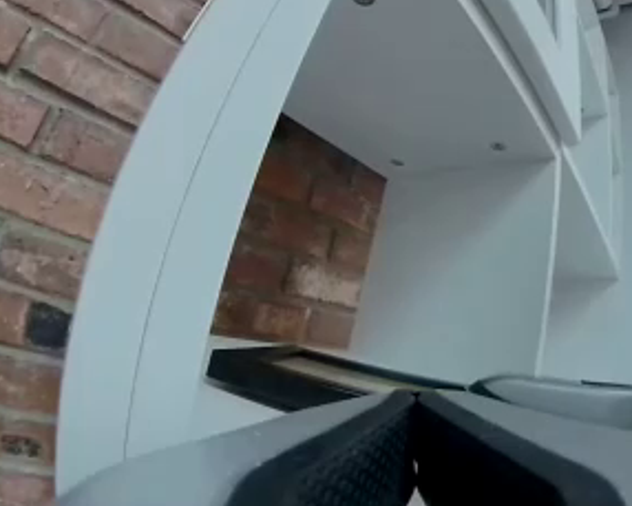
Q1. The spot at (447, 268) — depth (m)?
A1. I'd say 0.325 m.

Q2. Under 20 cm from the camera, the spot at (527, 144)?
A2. nope

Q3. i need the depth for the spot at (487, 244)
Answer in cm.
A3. About 29.4 cm.

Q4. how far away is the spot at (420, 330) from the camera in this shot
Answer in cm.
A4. Close to 33.1 cm.

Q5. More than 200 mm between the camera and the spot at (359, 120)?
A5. yep

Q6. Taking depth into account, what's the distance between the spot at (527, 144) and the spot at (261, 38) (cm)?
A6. Around 26.5 cm, point to point.

